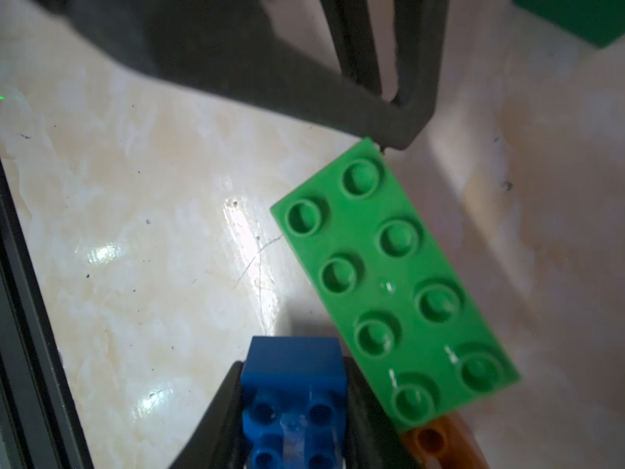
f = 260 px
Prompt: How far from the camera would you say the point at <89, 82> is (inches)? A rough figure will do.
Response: Approximately 5 in.

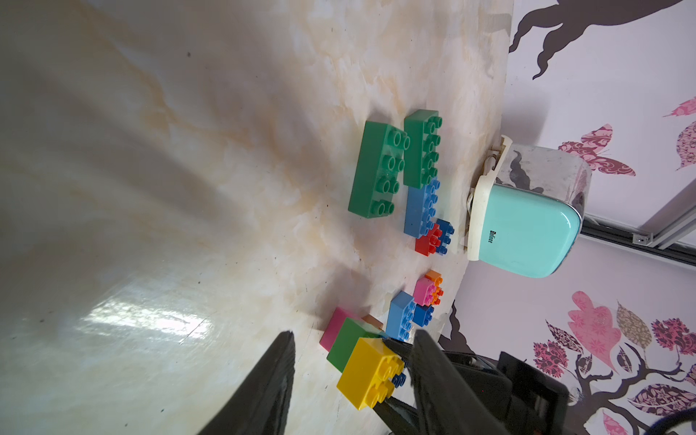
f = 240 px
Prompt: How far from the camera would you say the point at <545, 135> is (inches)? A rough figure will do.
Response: Approximately 24 in.

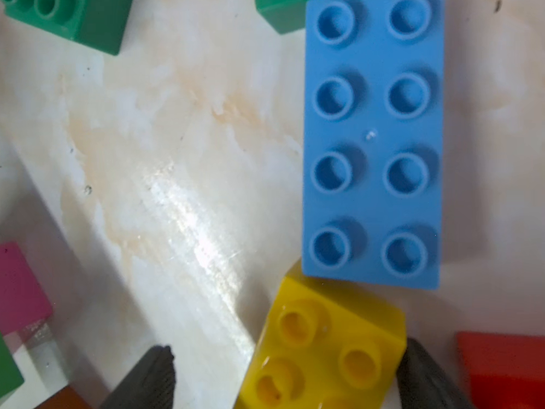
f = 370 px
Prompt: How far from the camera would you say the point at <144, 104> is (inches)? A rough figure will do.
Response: Approximately 5 in.

